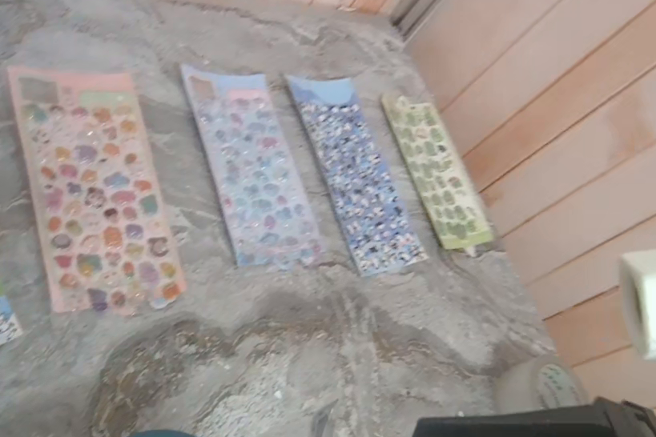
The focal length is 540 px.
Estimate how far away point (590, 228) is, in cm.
65.2
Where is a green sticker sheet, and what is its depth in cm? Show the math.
Pixel: (440, 176)
Edge pixels: (407, 99), (471, 248)
Span in pixels = √((471 - 407)² + (248 - 99)²) = 162 px
Physical span ≈ 19.0 cm
Distance = focal length · physical span / span in pixels = 540 · 19.0 / 162 = 63.3 cm
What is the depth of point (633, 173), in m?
0.61
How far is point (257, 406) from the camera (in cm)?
40.3
